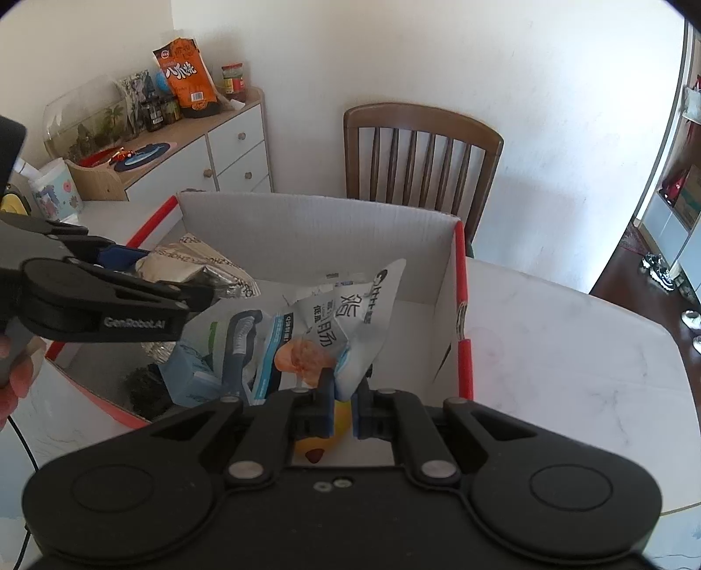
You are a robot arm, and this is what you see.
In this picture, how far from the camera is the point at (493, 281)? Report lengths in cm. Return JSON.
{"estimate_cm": 35.6}
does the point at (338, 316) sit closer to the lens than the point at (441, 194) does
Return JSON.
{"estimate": true}
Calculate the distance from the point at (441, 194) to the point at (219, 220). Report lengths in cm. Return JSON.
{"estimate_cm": 80.2}
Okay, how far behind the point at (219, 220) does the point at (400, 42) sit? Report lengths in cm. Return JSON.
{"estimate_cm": 36.6}
